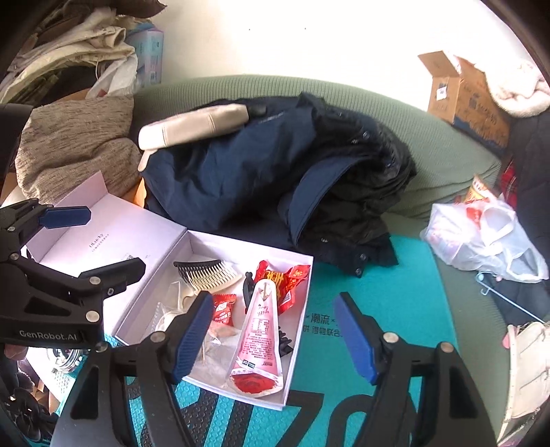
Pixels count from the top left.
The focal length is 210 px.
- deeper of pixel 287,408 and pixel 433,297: pixel 433,297
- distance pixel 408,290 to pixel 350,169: 24.2 centimetres
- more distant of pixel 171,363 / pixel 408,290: pixel 408,290
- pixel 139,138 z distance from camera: 29.0 centimetres
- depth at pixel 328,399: 19.9 centimetres
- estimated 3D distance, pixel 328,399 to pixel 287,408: 5.1 centimetres
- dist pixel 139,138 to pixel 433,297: 61.5 centimetres
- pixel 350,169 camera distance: 31.6 centimetres
